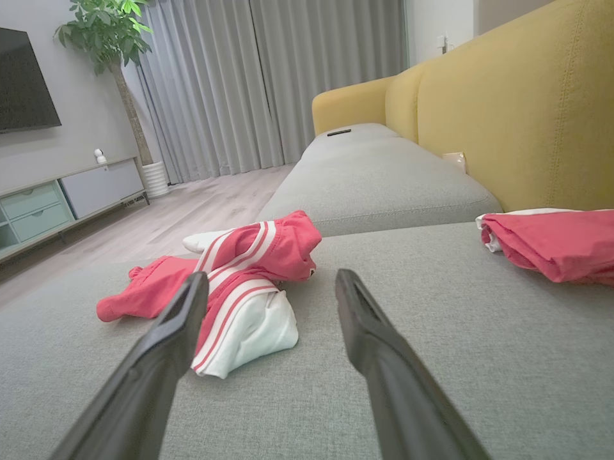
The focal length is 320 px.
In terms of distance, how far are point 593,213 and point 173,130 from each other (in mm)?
4383

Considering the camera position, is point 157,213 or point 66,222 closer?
point 66,222

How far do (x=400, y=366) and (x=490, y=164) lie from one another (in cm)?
85.0

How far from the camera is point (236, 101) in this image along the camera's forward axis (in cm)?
381.4

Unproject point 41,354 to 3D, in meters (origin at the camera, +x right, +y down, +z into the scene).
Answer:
(-0.301, 0.141, 0.311)

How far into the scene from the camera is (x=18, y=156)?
2190 millimetres

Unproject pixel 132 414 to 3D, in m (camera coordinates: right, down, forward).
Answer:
(-0.034, 0.036, 0.055)

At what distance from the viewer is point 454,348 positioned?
0.806 feet

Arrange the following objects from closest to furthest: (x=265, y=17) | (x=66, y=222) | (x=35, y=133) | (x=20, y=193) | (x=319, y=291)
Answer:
(x=319, y=291)
(x=20, y=193)
(x=66, y=222)
(x=35, y=133)
(x=265, y=17)

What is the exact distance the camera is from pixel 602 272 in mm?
271

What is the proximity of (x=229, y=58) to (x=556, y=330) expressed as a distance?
162.01 inches

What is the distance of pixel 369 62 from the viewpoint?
355.9 centimetres

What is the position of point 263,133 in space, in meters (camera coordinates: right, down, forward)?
(-0.541, -1.178, 3.915)

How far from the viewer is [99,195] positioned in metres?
2.481

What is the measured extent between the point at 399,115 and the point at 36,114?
270.5 centimetres

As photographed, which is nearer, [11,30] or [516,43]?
[516,43]

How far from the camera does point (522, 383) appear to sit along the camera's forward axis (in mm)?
213

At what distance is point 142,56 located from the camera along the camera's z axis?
3747 mm

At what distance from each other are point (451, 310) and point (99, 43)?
12.363 feet

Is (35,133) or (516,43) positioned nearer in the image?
(516,43)

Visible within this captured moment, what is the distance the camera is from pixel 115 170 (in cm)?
271.2

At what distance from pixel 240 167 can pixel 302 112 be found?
3.327ft

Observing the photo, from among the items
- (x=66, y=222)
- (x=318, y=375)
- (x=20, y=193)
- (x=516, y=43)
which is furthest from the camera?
(x=66, y=222)
